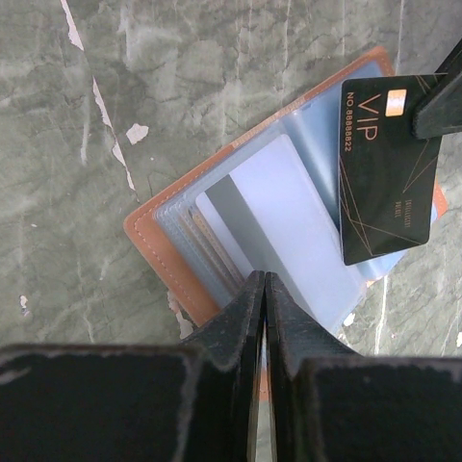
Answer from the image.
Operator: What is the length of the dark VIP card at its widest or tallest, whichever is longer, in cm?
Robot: 8.3 cm
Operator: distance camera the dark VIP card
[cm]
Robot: 17.7 cm
